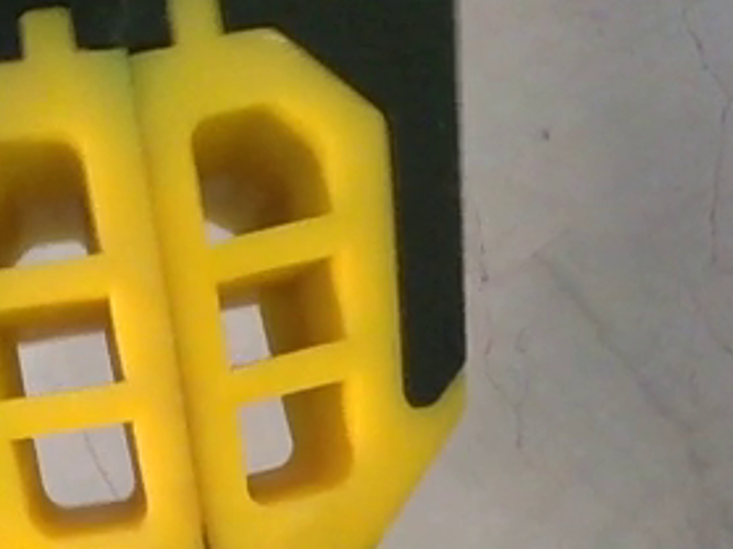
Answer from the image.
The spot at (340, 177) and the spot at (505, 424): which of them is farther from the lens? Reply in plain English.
The spot at (505, 424), it's more distant.
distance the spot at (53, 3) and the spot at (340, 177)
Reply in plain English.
About 2.6 cm apart.
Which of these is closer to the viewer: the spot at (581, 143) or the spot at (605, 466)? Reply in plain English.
The spot at (605, 466) is nearer.
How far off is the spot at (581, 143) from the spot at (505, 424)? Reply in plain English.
About 9.7 cm, straight-line.
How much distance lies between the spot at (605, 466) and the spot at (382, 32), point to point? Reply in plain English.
I get 22.5 cm.
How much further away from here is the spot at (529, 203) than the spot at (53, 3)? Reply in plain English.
The spot at (529, 203) sits 24.7 cm further back.
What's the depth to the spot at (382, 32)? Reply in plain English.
Depth: 8.5 cm.
